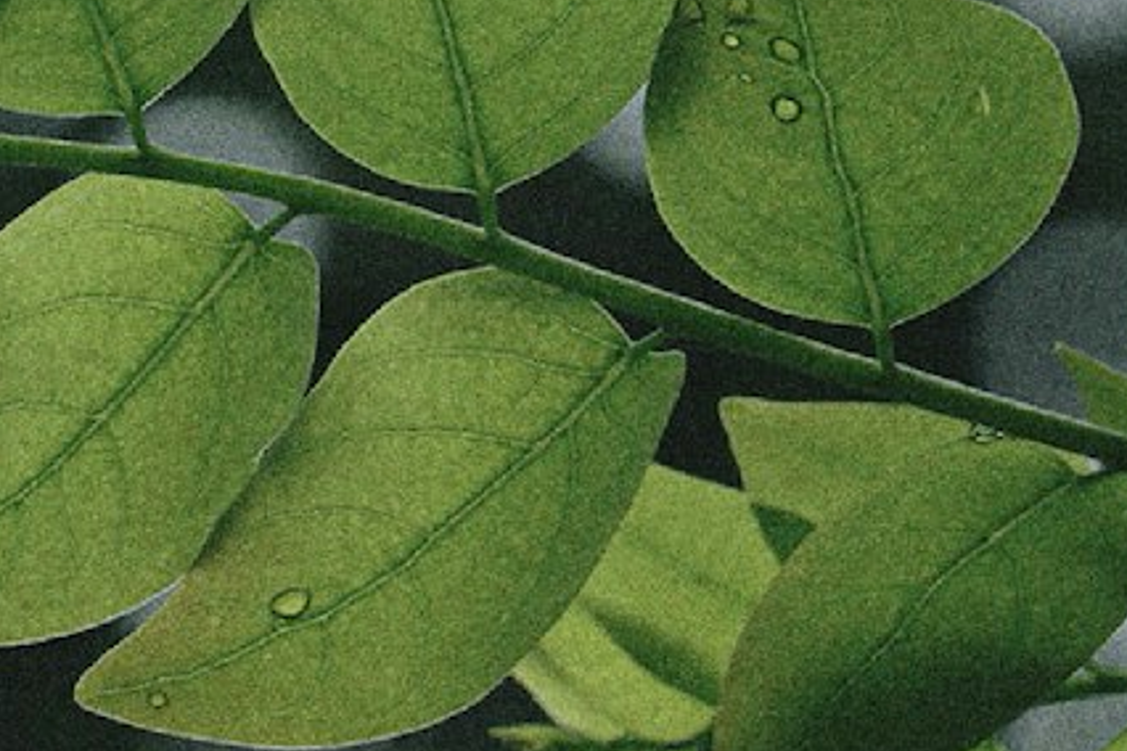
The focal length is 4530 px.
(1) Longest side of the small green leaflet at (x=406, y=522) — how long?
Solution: 41 mm
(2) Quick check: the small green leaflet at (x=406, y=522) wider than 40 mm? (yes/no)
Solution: no
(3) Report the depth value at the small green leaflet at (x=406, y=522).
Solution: 306 mm
